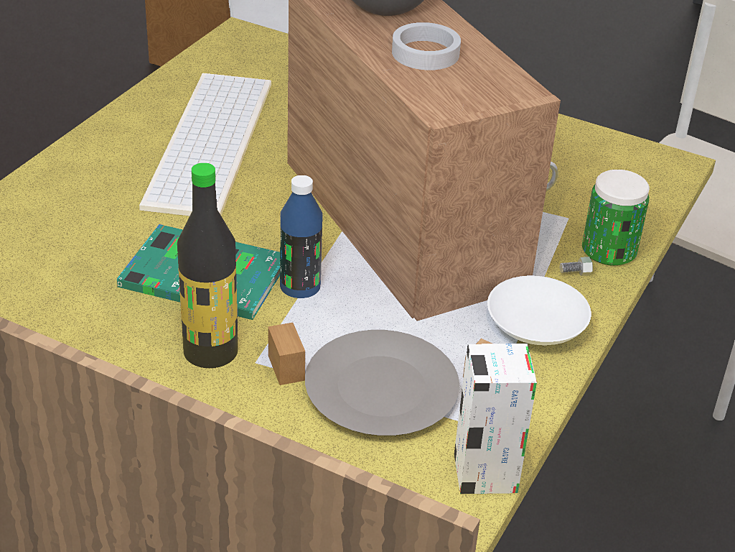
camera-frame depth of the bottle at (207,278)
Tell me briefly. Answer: About 1.65 m.
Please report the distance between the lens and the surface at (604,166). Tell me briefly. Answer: Close to 2.19 m.
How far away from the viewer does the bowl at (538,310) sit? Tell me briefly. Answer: The bowl at (538,310) sits about 1.87 m away.
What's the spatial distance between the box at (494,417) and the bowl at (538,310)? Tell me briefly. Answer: It's about 0.40 m.
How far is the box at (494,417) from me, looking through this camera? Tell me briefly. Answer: 1.50 m from the camera.
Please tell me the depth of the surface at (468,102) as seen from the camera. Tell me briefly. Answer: 1.70 m, roughly.
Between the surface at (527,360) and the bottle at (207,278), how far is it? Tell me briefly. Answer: roughly 0.43 m
